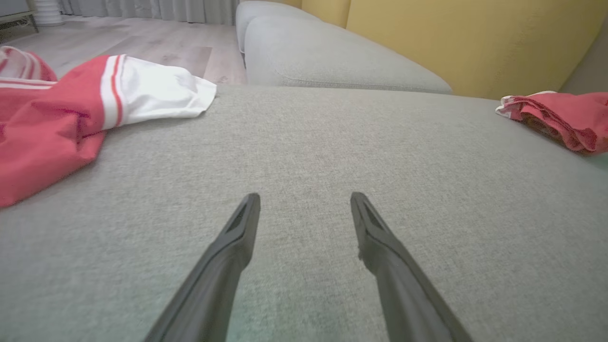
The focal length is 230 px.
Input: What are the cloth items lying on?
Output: A grey fabric seat
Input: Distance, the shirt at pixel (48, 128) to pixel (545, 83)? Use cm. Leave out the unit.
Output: 104.5
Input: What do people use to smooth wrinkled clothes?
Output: An iron
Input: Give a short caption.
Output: Gripper above grey upholstery with red cloths
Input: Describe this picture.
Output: A gripper's two dark fingers point over a grey fabric surface with red and white cloth items lying to the left and right, and a yellow surface behind.
